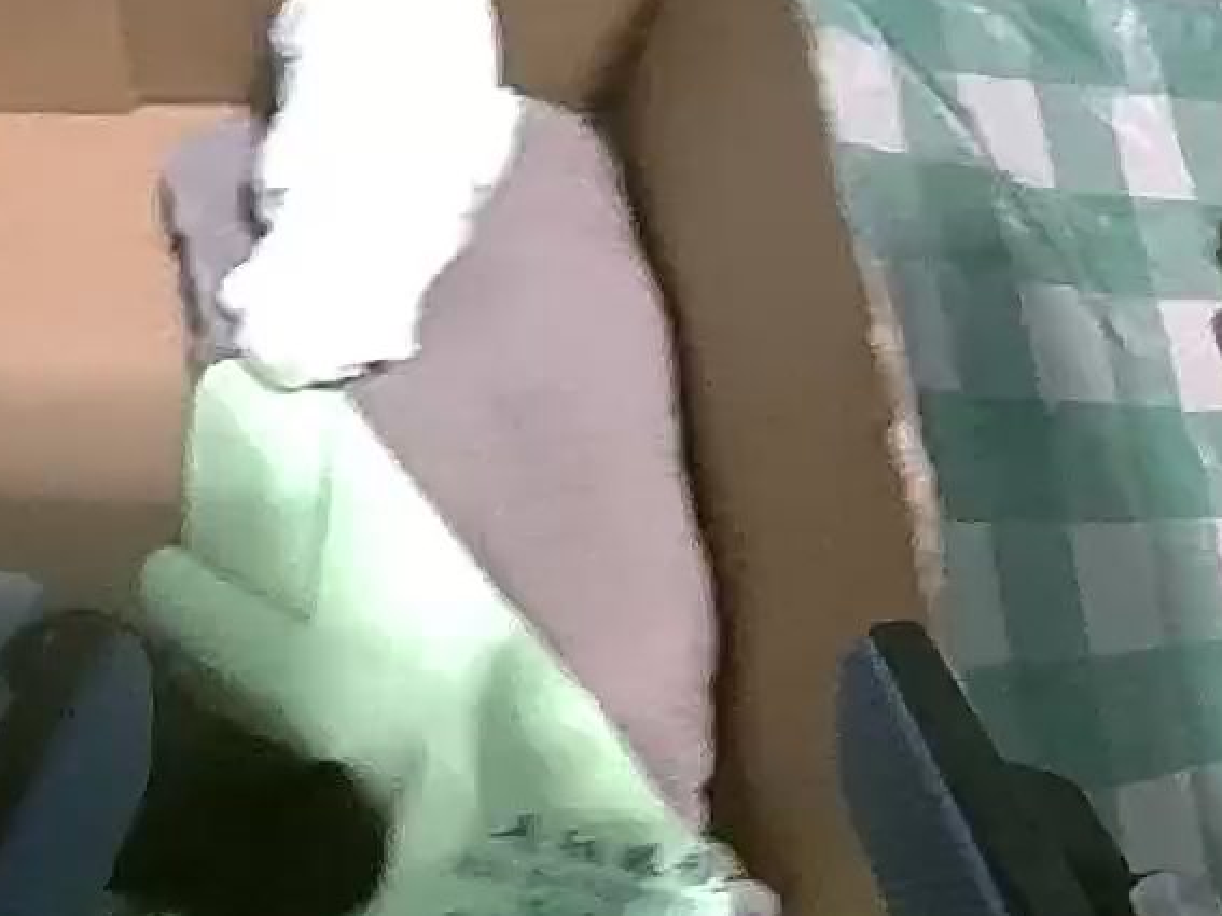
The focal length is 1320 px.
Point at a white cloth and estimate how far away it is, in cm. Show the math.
Position in the image: (373, 160)
Endpoints: (256, 146), (492, 197)
Size in the image = sqrt((492 - 256)^2 + (197 - 146)^2) = 241 px
True size: about 5.0 cm
Depth = focal length * true size / size in the image = 1320 * 5.0 / 241 = 27.4 cm
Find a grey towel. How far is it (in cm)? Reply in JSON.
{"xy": [559, 440], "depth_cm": 27.0}
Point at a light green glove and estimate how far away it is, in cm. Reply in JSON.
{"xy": [429, 677], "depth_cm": 21.2}
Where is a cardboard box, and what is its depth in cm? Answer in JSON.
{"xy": [748, 223], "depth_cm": 24.9}
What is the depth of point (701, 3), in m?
0.27
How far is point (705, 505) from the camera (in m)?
0.27
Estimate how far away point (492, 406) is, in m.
0.27
